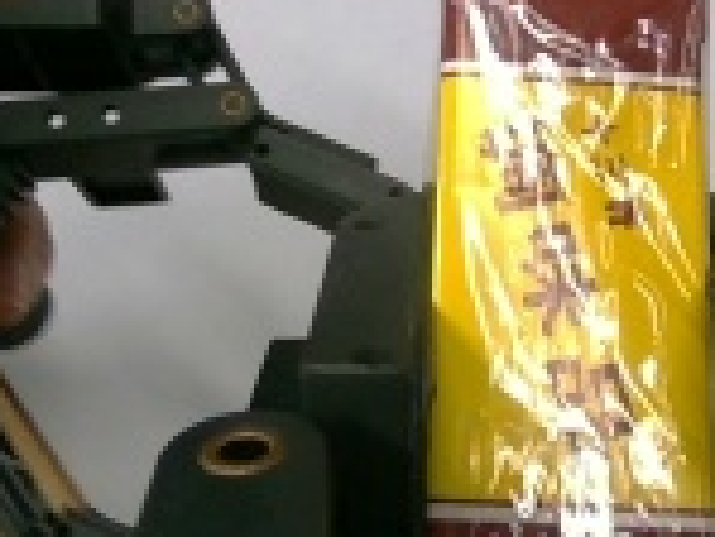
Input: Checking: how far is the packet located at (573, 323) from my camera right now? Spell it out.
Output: Four inches
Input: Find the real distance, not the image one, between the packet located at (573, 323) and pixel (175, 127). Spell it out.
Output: Five inches
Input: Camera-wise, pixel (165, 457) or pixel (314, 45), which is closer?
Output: Pixel (165, 457)
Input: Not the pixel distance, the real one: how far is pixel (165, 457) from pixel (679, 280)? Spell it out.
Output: Two inches
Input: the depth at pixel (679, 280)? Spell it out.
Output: Four inches
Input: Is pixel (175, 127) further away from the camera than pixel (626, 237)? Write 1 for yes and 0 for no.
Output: 1
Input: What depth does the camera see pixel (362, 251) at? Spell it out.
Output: Four inches
